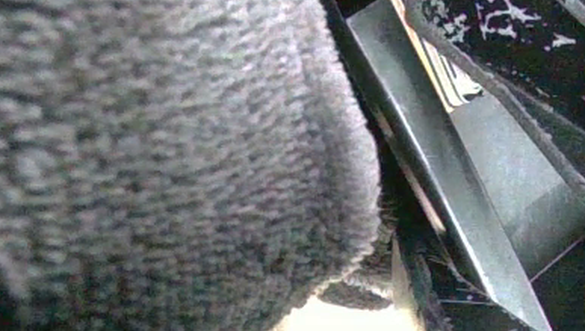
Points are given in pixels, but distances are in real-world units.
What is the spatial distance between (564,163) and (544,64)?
0.016 metres

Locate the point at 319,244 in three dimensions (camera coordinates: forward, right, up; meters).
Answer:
(0.069, 0.003, -0.008)

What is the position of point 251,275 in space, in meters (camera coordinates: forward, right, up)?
(0.068, -0.004, -0.011)

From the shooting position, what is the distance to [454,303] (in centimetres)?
9.6

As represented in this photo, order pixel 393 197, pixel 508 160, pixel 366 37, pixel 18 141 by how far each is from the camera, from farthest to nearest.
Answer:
pixel 508 160, pixel 393 197, pixel 366 37, pixel 18 141

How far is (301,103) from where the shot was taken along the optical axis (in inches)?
2.51

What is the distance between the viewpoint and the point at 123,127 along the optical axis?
0.054 m

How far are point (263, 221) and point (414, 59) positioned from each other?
0.048m

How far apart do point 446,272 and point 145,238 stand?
6.7 cm

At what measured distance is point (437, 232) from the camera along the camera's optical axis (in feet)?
0.377

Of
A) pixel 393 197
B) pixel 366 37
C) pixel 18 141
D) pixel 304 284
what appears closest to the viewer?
pixel 18 141

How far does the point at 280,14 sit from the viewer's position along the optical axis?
0.199 feet

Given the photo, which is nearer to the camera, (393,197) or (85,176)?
(85,176)

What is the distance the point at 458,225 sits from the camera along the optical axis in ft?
0.360

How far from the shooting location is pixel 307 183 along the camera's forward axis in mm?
66

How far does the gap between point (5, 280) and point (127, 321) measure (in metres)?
0.012

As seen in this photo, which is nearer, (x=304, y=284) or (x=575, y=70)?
(x=304, y=284)

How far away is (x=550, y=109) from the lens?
10.4cm

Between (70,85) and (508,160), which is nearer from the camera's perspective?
(70,85)

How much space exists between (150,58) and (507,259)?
0.086 metres

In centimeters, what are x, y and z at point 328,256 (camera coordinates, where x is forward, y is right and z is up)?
(7.0, 0.4, -1.0)

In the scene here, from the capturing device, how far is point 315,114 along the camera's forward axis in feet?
0.213

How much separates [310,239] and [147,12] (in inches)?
1.15
